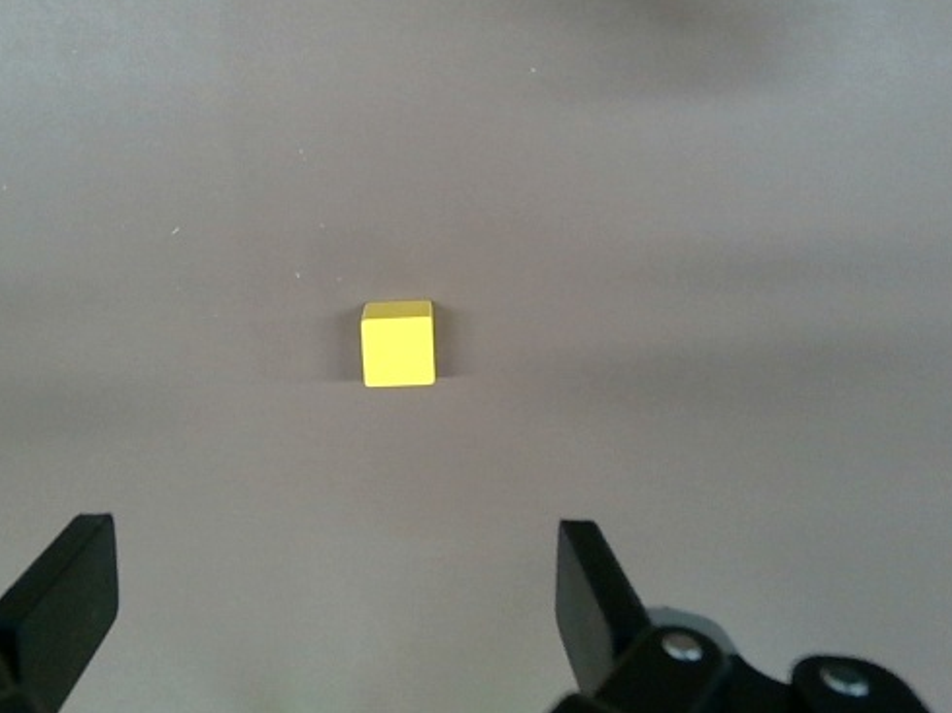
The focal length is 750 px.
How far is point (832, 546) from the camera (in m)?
0.592
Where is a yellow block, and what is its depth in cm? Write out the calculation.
Location: (399, 348)
Endpoints: (396, 301), (399, 384)
Span in the image = √((399 - 396)² + (384 - 301)²) = 83 px
Actual span ≈ 6.0 cm
Distance from the camera = focal length × actual span / span in the image = 750 × 6.0 / 83 = 54.2 cm
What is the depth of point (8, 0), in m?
0.528
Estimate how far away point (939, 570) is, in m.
0.593
